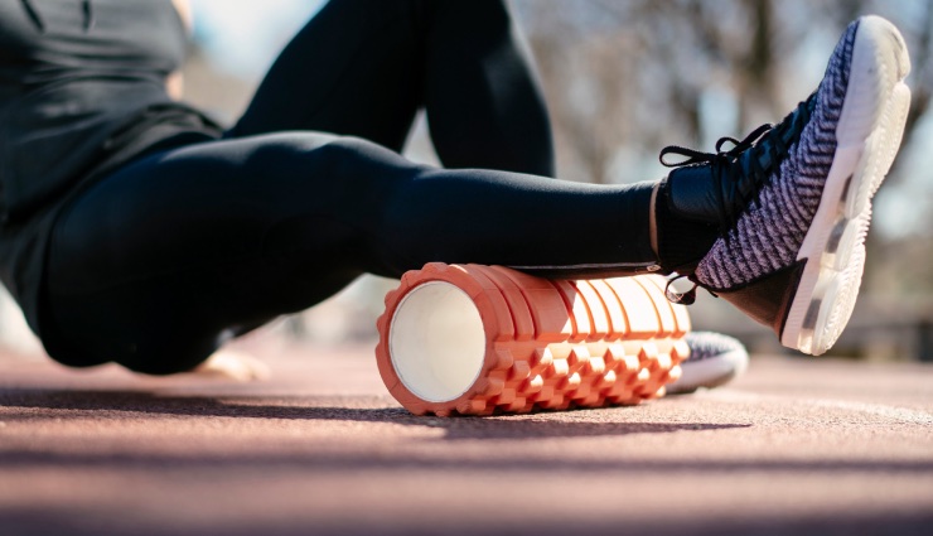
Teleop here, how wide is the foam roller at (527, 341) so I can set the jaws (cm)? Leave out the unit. 13
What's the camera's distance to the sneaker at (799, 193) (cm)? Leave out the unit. 117
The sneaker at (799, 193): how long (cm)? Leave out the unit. 26
